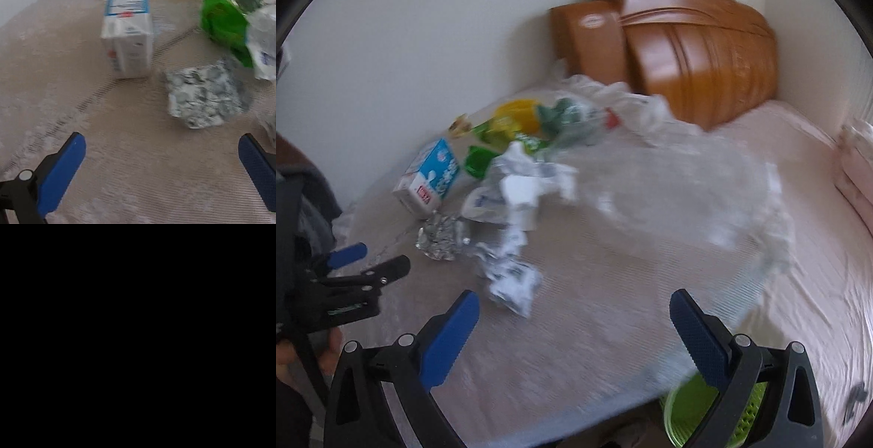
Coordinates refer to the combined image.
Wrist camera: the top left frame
Is the point at (164, 17) or is the point at (239, 204) the farther one from the camera?
1: the point at (164, 17)
2: the point at (239, 204)
-> 1
Tell me which of the point at (124, 166) and the point at (202, 53) is more distant from the lens.
1: the point at (202, 53)
2: the point at (124, 166)
-> 1
Depth to the point at (28, 112), please.
1: 21cm
2: 38cm
-> 1
Depth-wise, the point at (165, 124) or the point at (43, 39): which comes first?
1: the point at (43, 39)
2: the point at (165, 124)
-> 2
